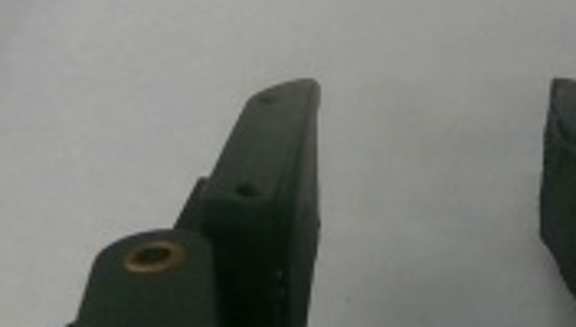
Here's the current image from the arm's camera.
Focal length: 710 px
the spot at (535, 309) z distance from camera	111 mm.
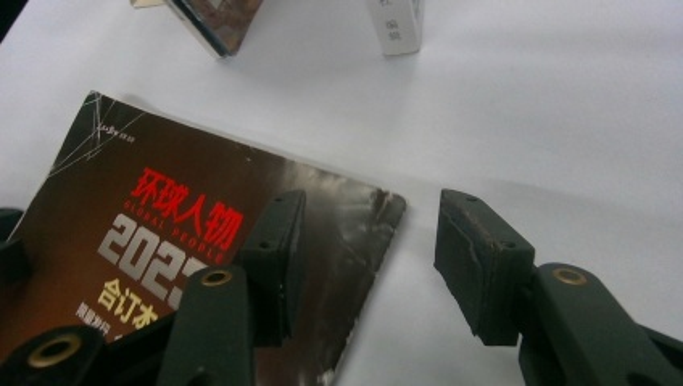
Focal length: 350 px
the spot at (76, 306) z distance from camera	175 mm.
